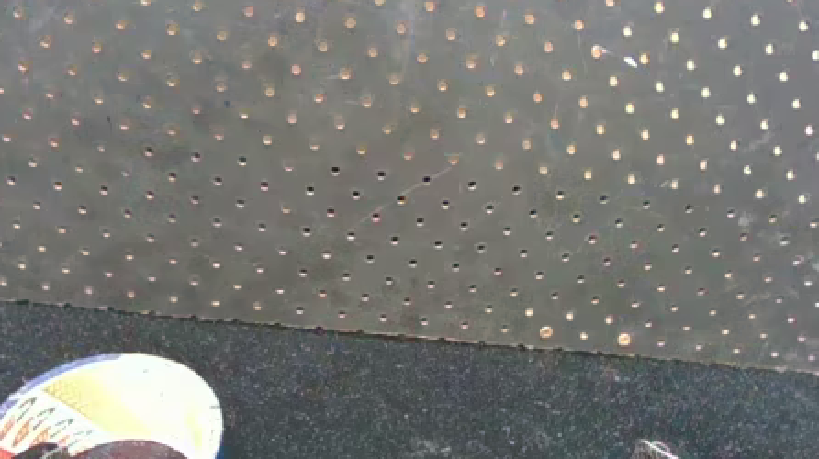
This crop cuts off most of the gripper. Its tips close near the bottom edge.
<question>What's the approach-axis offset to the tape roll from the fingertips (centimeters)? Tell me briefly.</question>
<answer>13.7 cm more.</answer>
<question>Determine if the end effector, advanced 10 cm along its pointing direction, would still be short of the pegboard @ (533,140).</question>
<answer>Yes</answer>
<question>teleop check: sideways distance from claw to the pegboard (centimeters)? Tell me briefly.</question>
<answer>Looks like 9.3 cm to the right.</answer>
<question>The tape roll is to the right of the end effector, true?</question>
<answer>No</answer>
